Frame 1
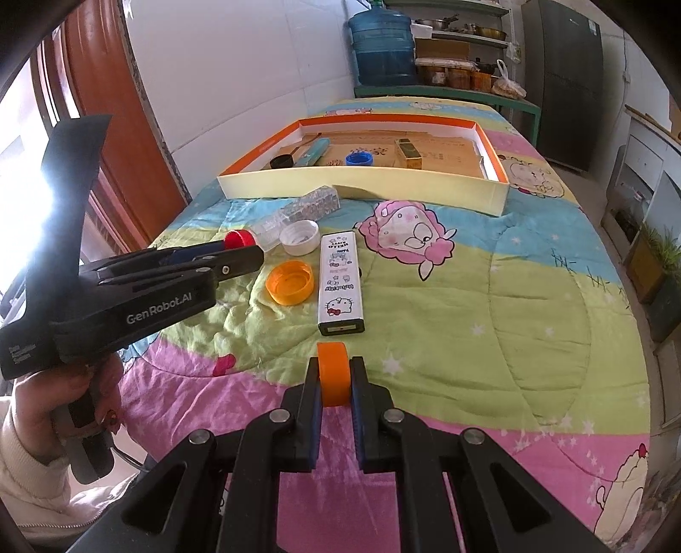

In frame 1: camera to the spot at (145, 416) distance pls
121 mm
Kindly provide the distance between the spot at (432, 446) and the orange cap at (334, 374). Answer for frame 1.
49 mm
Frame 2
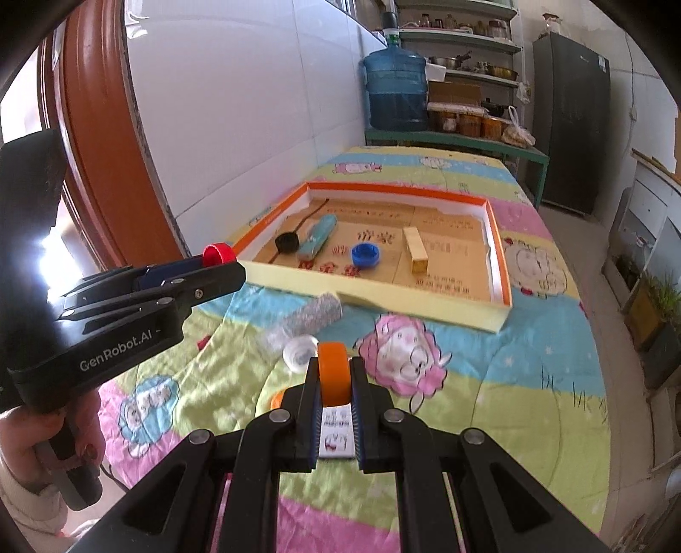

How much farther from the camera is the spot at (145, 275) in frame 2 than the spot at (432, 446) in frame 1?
76 mm
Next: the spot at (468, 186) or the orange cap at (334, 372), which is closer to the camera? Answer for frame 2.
the orange cap at (334, 372)
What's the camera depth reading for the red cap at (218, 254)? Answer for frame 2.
155 mm
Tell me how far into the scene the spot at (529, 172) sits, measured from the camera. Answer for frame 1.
240 mm
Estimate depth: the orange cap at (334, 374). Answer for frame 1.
98 mm
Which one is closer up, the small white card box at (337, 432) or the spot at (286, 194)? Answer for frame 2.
the small white card box at (337, 432)
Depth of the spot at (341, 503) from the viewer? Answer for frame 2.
126 mm
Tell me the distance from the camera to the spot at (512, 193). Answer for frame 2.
424 mm
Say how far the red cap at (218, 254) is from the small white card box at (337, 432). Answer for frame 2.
138 mm
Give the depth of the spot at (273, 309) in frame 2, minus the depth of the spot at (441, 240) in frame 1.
76 mm
